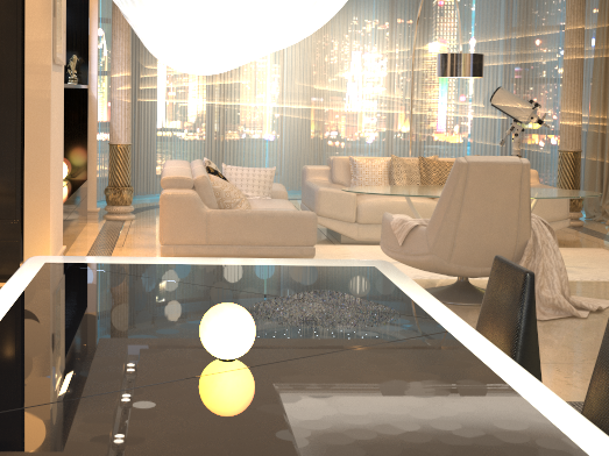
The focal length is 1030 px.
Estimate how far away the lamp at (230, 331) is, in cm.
230.3
